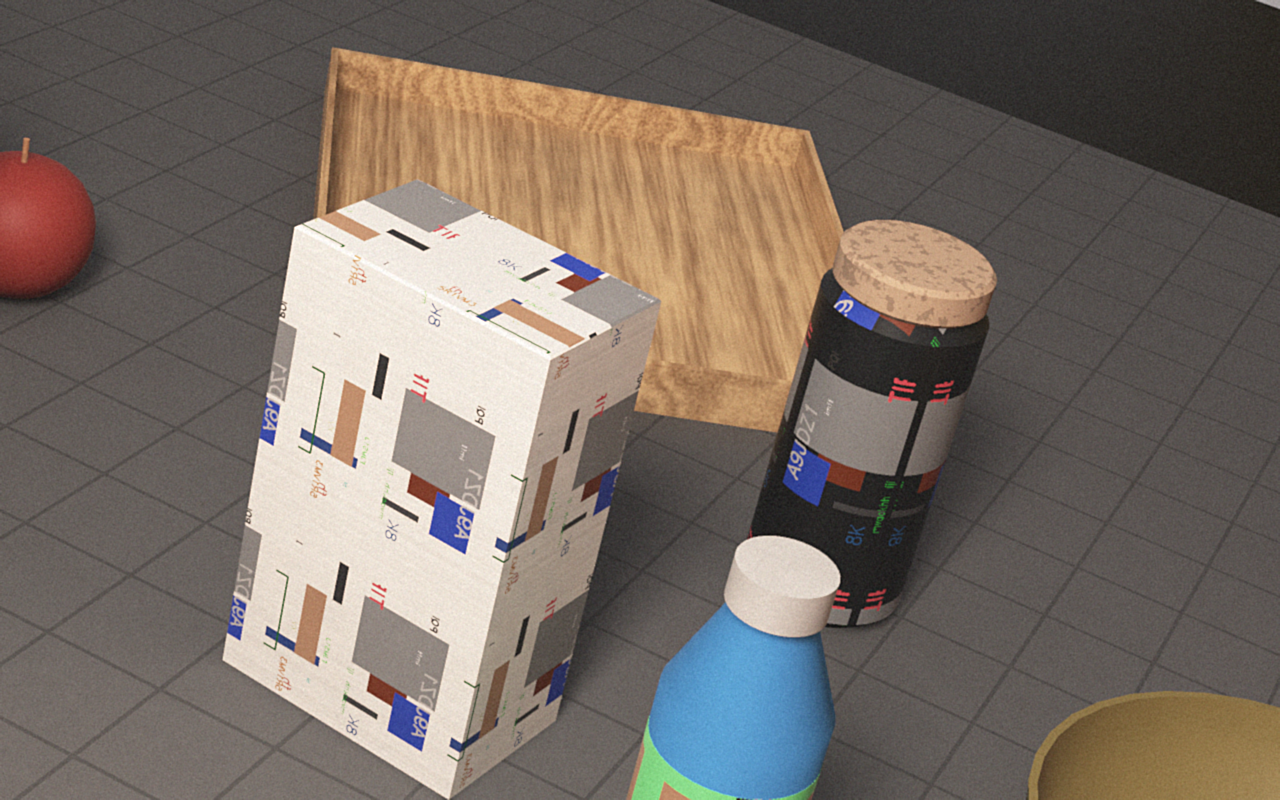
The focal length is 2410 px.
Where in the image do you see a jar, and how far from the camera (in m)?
[876,406], 0.872 m

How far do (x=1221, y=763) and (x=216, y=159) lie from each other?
0.571 m

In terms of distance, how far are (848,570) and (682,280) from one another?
0.283 m

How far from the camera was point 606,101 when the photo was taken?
1277 mm

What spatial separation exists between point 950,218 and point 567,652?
1.807ft

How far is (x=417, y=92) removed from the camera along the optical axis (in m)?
1.266

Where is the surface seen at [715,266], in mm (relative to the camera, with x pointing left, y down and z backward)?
(-37, -65, -1176)

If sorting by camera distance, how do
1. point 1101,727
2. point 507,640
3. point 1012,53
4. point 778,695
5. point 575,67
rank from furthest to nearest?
point 1012,53, point 575,67, point 1101,727, point 507,640, point 778,695

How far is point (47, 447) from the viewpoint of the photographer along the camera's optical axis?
91.5 centimetres

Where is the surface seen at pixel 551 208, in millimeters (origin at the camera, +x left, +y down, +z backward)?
(44, -95, -1192)

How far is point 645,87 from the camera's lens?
1.367 meters

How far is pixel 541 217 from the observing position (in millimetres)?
1181

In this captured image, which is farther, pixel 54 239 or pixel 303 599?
pixel 54 239

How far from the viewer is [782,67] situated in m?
1.444

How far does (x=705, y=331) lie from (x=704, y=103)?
287 mm

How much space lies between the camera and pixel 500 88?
126.9cm

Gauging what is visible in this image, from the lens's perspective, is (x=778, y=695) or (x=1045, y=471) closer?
(x=778, y=695)

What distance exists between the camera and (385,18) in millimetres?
1371
